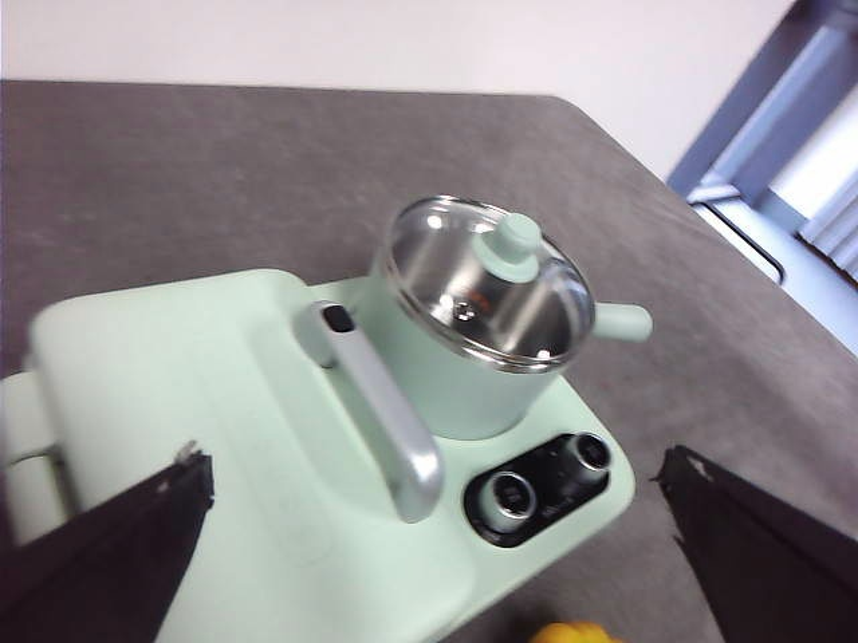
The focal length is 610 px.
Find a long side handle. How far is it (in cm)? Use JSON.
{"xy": [404, 448], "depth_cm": 32.0}
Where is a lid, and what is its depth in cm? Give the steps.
Position in the image: (472, 268)
Opposite edges: (397, 219), (578, 343)
Span in the image = √((578 - 397)² + (343 - 219)²) = 219 px
True span ≈ 14.8 cm
Depth = focal length × true span / span in the image = 610 × 14.8 / 219 = 41.2 cm
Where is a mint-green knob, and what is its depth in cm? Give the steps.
Position in the image: (504, 248)
Opposite edges: (487, 269), (540, 233)
Span in the image = √((540 - 487)² + (269 - 233)²) = 64 px
True span ≈ 4.1 cm
Depth = focal length × true span / span in the image = 610 × 4.1 / 64 = 39.1 cm
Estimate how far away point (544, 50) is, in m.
1.012
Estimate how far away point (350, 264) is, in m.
0.591
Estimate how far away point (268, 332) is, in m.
0.382
